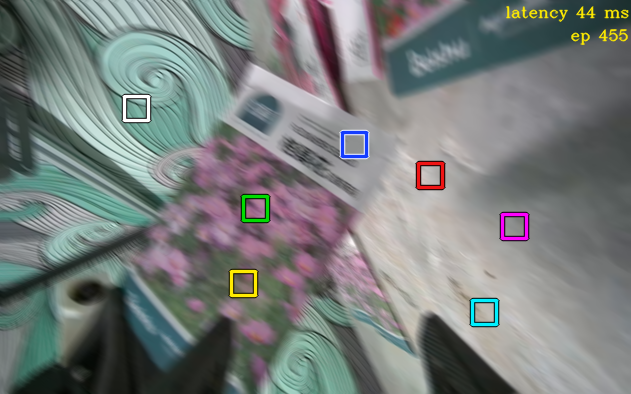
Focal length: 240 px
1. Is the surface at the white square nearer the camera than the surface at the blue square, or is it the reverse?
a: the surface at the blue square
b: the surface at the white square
a
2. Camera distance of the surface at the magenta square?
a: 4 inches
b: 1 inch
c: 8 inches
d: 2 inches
a
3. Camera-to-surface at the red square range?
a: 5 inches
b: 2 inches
a
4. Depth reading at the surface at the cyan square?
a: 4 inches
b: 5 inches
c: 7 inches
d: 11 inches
b
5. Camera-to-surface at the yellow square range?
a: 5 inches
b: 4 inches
a
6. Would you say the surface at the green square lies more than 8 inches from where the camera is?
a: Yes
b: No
b
